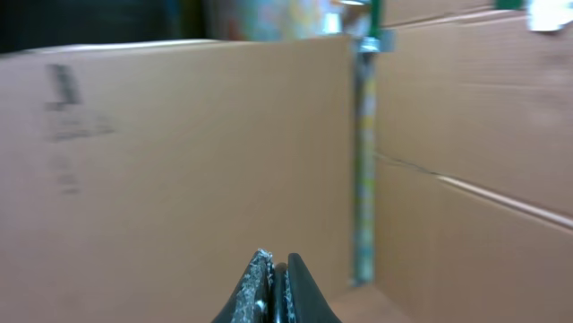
Query: Taking 500 millimetres as the threshold, is the spot at pixel <427, 285> beyond it from the camera? Yes or no?
Result: yes
Query: What's the depth to the spot at pixel <271, 148>? No need to be exact. Spell it out.
Result: six hundred seventy-three millimetres
Query: How far is the spot at pixel <430, 39> from me, looking through this camera? No need to be exact. Spell it out.
Result: five hundred forty-three millimetres
Query: How far do you reckon the spot at pixel <271, 148> is from the spot at pixel <427, 285>? No need to be exact. Spell it out.
Result: five hundred five millimetres
Query: I'd like the distance from the camera to the spot at pixel <32, 150>. No need to be exact. Spell it out.
Result: four hundred eighty-three millimetres
Query: Work out how far the spot at pixel <156, 213> is from the camera's viewpoint. No need to be exact. Spell it out.
Result: five hundred ninety-eight millimetres
Query: Distance from camera to the spot at pixel <81, 243> minus distance to the spot at pixel <483, 55>: what is it? No need to be exact. Spell it out.
Result: eighty-two millimetres
Query: So how far is the spot at pixel <483, 55> from the spot at pixel <156, 213>? No need to be exact. Spell it out.
Result: six hundred sixty-seven millimetres
